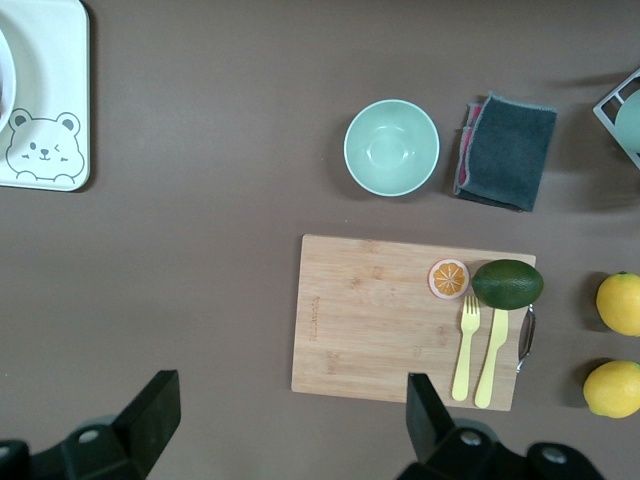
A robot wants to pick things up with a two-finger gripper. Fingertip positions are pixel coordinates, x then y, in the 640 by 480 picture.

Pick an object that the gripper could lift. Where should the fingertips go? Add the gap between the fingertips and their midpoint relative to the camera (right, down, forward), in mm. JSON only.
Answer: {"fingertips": [[501, 252], [505, 313]], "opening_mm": 85, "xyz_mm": [242, 56, 515]}

